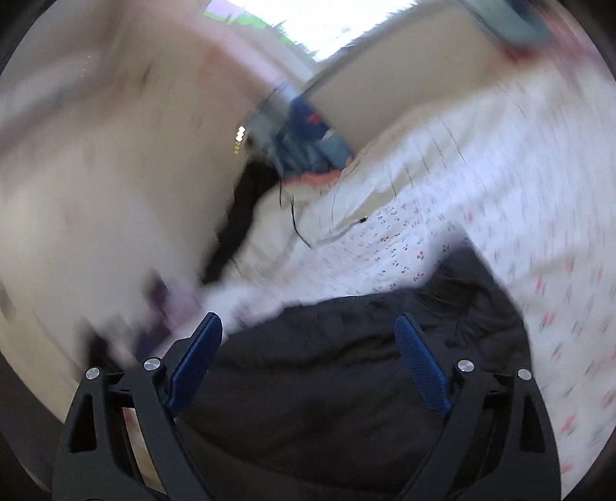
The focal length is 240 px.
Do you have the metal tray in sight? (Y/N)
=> N
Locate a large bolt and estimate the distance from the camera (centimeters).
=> I don't see a large bolt.
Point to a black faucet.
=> I can't spot any black faucet.
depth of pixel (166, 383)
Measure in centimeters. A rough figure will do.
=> The distance from the camera to pixel (166, 383) comes out to 6 centimeters.
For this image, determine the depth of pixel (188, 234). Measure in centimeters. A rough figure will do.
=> In this image, the depth of pixel (188, 234) is roughly 110 centimeters.
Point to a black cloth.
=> (246, 200)
